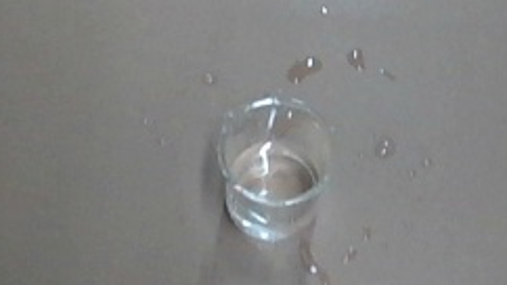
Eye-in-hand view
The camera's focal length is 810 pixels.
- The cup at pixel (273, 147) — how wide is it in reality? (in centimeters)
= 5.3
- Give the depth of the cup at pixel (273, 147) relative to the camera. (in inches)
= 16.1
